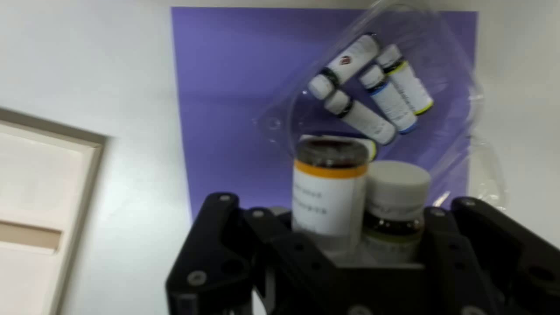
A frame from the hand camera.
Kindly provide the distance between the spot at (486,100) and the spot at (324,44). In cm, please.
About 21.8 centimeters.
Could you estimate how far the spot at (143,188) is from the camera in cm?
About 29.8 centimeters.
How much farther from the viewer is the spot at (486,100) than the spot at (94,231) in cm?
About 9.4 centimeters.
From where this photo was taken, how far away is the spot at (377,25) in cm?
About 33.1 centimeters.
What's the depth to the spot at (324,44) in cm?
About 32.1 centimeters.
